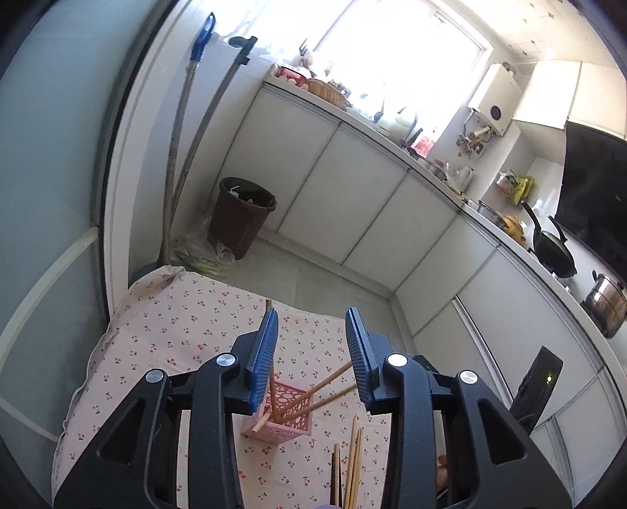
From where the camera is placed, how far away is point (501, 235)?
820mm

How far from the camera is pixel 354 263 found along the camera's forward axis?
1.360m

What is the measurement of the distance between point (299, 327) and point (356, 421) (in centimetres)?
25.7

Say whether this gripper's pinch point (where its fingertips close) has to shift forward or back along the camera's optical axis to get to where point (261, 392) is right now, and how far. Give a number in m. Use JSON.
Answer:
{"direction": "back", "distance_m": 0.057}

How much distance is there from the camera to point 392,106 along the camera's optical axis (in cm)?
139.9

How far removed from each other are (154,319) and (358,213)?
3.395ft

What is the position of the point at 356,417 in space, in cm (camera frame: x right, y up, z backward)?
(9.2, -34.4, -42.3)

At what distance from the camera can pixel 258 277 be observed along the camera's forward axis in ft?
3.470

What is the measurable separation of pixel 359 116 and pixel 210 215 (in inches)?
45.67

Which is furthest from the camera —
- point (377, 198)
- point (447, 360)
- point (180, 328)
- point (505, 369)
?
point (377, 198)

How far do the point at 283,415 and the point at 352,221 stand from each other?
103.9 centimetres

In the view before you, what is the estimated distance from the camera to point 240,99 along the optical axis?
773 millimetres

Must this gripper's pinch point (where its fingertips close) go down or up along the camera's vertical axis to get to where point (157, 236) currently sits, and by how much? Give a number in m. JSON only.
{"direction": "up", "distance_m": 0.099}

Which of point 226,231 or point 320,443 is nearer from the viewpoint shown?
point 320,443

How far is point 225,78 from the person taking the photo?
0.379m

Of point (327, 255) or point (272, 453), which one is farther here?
point (327, 255)

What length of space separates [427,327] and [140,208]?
4.100 feet

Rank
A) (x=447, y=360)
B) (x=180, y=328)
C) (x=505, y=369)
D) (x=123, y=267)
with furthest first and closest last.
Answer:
(x=447, y=360) → (x=505, y=369) → (x=180, y=328) → (x=123, y=267)

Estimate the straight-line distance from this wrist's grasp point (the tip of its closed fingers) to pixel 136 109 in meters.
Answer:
0.281

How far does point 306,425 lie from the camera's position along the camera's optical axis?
10.87 inches

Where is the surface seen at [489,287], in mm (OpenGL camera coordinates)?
(742, -135, -814)

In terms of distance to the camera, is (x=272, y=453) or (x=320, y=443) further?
(x=320, y=443)

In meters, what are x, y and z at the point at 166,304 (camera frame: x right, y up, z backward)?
(-0.296, -0.098, -0.414)

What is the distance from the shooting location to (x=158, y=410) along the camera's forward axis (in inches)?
1.96

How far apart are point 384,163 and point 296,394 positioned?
105.3 centimetres

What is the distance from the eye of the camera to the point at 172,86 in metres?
0.336

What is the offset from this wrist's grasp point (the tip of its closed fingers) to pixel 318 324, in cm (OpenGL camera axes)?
(1.3, -14.1, -47.0)
